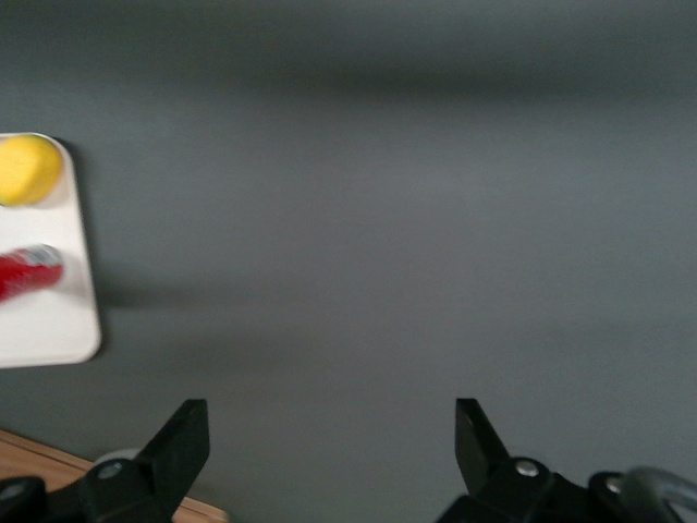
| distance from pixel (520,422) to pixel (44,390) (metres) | 0.61 |
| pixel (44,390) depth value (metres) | 0.51 |
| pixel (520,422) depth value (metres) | 0.56 |
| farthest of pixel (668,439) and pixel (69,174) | pixel (668,439) |
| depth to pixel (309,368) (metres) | 0.53 |
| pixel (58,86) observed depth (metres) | 0.46 |
